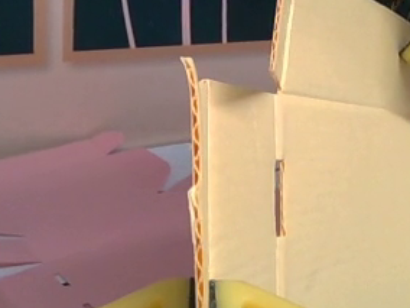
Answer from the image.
> From the camera, how far is pixel (243,121)?
About 136 millimeters
> What is the depth value of pixel (19,217)?
About 514 millimeters
> Less than 670 millimeters between the lens and pixel (106,261)?
Yep
> How far is pixel (19,217) from pixel (231,77)?
About 344 millimeters
> camera distance: pixel (231,77) less than pixel (306,182)?
Nope
> What distance is pixel (106,205) from the camera at?
About 548 millimeters
